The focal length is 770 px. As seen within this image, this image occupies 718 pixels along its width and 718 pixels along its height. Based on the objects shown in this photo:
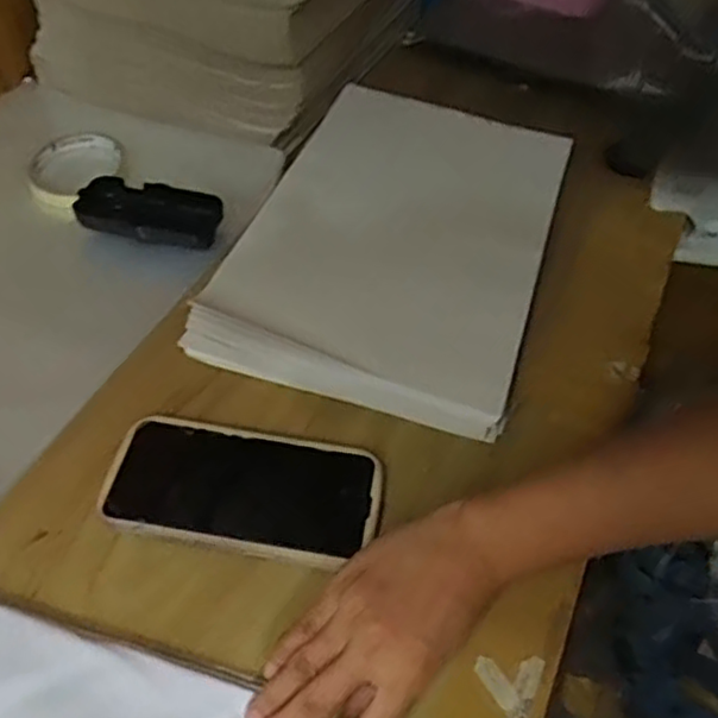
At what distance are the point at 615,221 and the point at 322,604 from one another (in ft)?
1.401

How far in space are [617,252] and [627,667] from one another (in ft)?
1.156

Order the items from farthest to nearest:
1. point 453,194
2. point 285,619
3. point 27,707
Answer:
1. point 453,194
2. point 285,619
3. point 27,707

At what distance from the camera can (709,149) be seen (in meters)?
0.690

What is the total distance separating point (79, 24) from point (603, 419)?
1.805 feet

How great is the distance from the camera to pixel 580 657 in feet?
2.141

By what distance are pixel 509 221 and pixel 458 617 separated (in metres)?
0.356

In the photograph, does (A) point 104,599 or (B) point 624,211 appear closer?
(A) point 104,599

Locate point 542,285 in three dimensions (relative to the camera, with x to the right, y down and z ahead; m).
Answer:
(0.142, -0.057, 0.592)

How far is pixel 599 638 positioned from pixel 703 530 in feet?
1.198

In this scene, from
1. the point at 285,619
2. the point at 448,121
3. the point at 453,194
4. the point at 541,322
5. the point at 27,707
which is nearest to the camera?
the point at 27,707

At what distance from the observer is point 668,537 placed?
0.357 metres

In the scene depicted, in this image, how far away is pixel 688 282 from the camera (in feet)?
3.089

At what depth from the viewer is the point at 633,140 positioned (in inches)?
28.43

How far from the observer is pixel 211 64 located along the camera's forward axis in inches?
25.95

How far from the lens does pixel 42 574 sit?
42.4cm

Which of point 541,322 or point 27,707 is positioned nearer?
point 27,707

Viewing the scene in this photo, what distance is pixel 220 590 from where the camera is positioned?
0.422 meters

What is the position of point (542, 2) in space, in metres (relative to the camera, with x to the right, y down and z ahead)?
(0.189, -0.367, 0.790)

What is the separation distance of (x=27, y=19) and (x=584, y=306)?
56.5 centimetres

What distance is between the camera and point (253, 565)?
43.2cm

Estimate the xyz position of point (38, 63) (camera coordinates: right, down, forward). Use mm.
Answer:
(-302, -278, 722)
